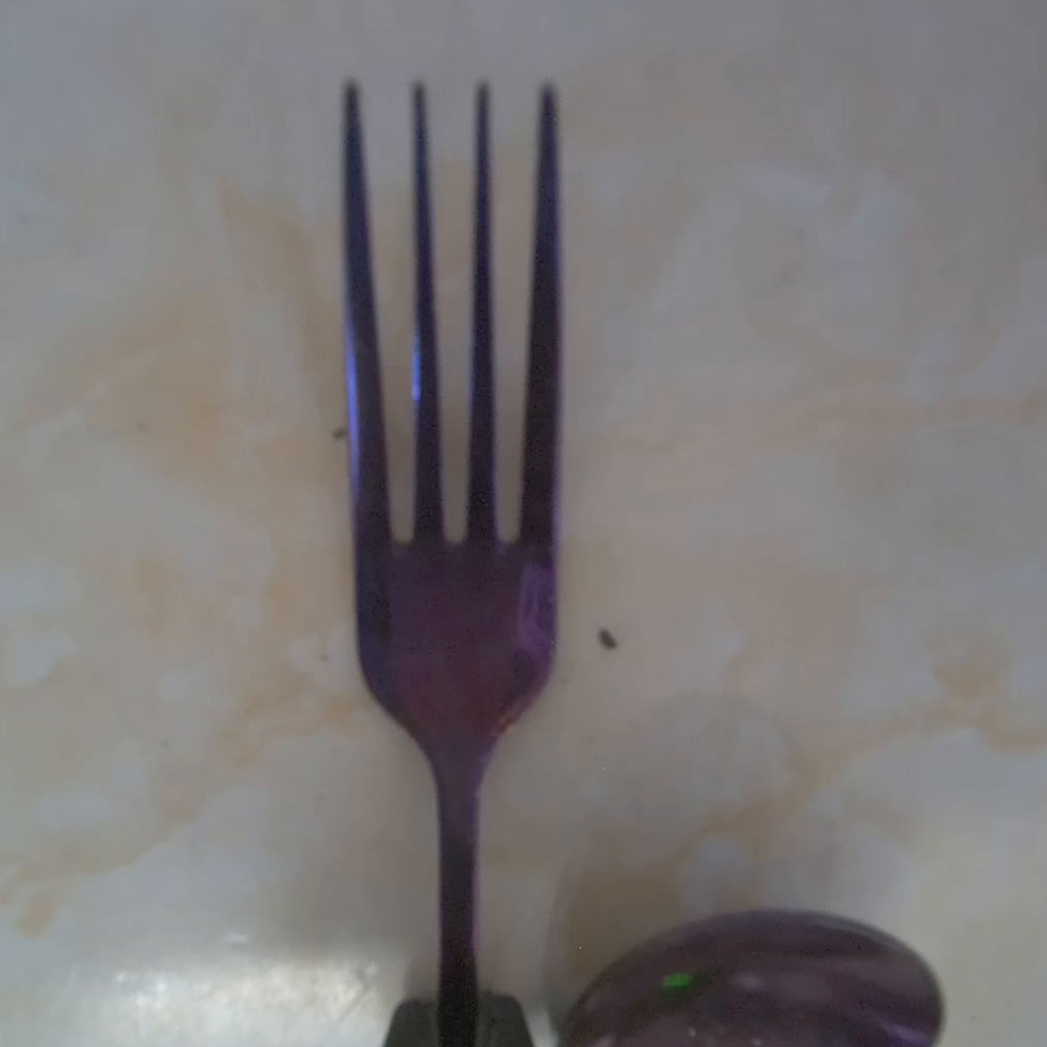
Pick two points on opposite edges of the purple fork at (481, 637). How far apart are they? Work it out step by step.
Real size: about 2.3 cm
Edge pixels: (358, 639), (555, 636)
Size in pixels = sqrt((555 - 358)^2 + (639 - 636)^2) = 197 px
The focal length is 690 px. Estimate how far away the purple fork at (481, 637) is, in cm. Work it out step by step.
Depth = focal length * real size / size in pixels = 690 * 2.3 / 197 = 8.1 cm
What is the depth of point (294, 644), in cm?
8.3
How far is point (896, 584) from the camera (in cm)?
8.5
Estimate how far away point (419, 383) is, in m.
0.078
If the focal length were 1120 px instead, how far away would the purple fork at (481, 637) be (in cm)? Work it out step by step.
Depth = focal length * real size / size in pixels = 1120 * 2.3 / 197 = 13.1 cm
